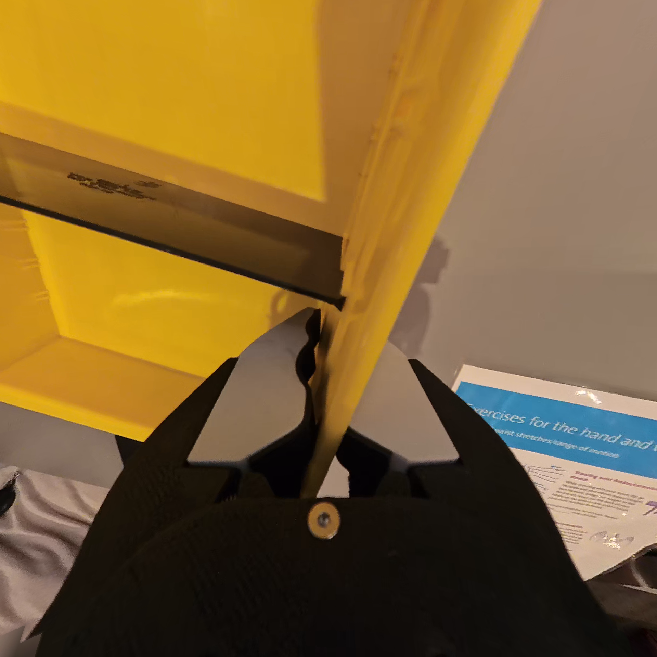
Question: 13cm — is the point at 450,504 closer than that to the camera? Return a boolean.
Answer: true

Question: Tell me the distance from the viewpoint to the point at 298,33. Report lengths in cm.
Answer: 10.6cm

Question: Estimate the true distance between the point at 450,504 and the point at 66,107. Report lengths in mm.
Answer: 216mm

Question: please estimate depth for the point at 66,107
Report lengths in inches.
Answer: 5.1in

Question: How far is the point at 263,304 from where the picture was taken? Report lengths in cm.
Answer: 16.6cm

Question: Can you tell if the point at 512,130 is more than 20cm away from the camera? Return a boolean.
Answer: false

